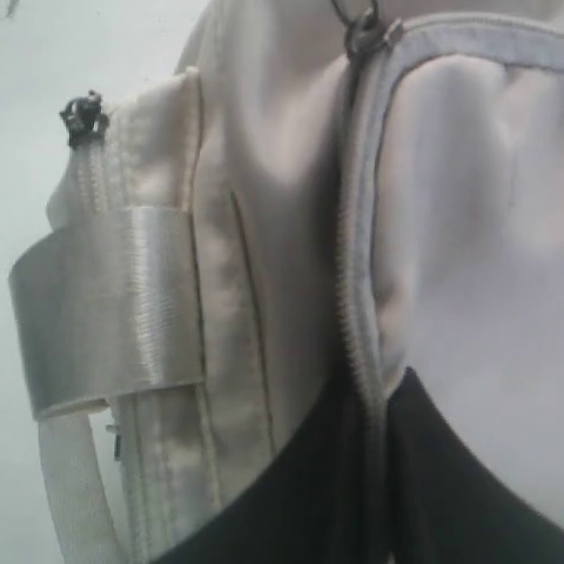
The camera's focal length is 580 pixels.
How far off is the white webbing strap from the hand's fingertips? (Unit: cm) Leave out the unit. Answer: 6.0
